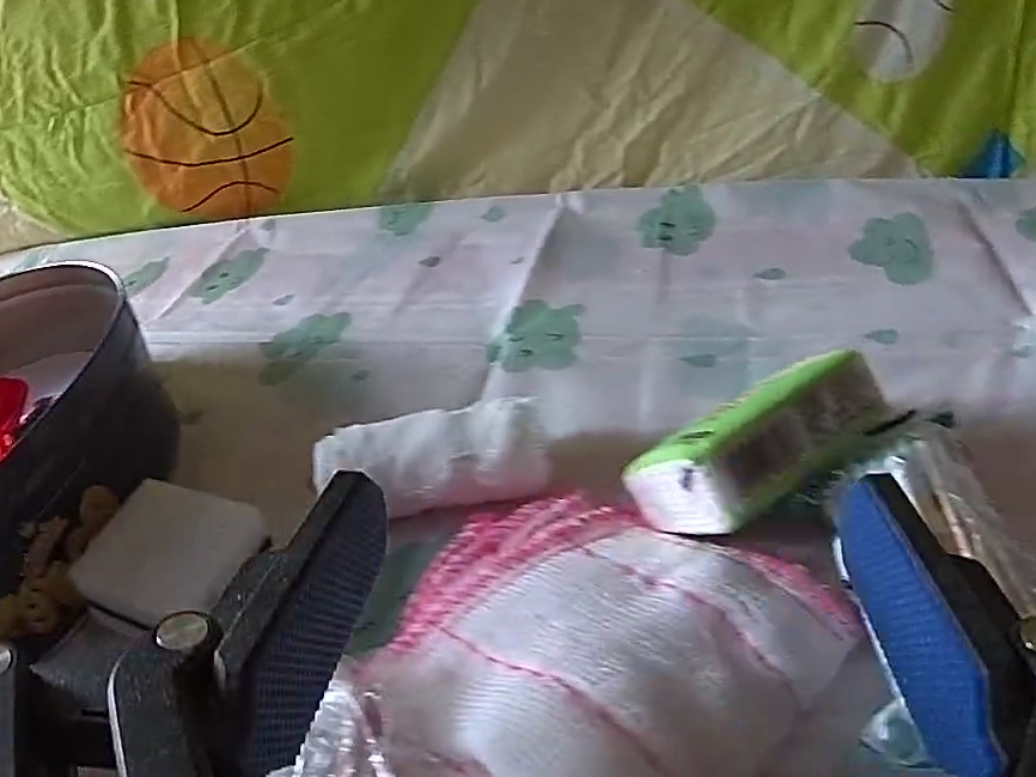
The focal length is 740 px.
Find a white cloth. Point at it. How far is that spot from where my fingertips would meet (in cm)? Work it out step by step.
Where the fingertips would meet: at (616, 488), depth ≈ 12.9 cm
White cloth: at (432, 459), depth ≈ 22.8 cm
Ahead = object depth - fingertip depth = 22.8 - 12.9 = 9.9 cm
Right of the fingertips ≈ -5.8 cm
Down from the fingertips ≈ 1.9 cm
Straight-line distance = sqrt(ahead^2 + right^2 + down^2) = sqrt(9.9^2 + (-5.8)^2 + 1.9^2) = 11.6 cm
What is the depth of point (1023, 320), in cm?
28.8
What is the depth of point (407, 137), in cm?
45.8
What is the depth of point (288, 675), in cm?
7.6
